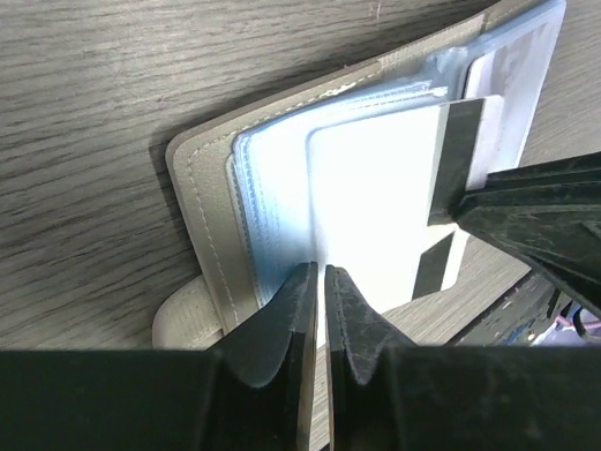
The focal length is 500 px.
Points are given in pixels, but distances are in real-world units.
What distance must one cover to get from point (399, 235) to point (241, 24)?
0.08 meters

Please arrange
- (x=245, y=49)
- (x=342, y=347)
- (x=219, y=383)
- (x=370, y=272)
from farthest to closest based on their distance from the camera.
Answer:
1. (x=370, y=272)
2. (x=245, y=49)
3. (x=342, y=347)
4. (x=219, y=383)

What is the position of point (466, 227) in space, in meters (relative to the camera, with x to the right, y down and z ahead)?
(0.053, 0.001, 0.155)

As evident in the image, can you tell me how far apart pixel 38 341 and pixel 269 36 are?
0.08m

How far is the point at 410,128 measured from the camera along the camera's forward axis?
0.437 ft

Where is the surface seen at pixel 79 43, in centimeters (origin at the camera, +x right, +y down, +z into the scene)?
(-3.8, -3.1, 8.6)

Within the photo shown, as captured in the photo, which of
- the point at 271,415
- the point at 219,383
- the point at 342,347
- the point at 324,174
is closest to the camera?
the point at 219,383

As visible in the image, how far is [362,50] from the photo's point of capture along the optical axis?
0.13 m

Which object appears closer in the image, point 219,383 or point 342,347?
point 219,383

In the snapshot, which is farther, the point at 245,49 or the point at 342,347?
the point at 245,49

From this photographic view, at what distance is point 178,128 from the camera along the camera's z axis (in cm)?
10.6

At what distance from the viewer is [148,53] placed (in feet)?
0.31

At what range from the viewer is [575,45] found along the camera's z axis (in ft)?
0.74

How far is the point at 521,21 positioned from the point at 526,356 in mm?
158

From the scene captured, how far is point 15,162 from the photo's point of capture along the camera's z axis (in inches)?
3.46

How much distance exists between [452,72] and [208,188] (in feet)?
0.27

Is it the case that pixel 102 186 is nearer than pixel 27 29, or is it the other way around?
pixel 27 29

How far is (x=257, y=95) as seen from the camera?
0.380ft

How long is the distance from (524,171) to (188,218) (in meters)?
0.10

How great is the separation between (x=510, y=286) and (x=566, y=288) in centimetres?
18.6

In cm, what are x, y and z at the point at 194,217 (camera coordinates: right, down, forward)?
(-2.4, -0.2, 11.5)

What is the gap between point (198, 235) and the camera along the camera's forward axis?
117 mm

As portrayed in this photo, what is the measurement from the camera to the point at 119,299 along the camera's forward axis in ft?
0.38
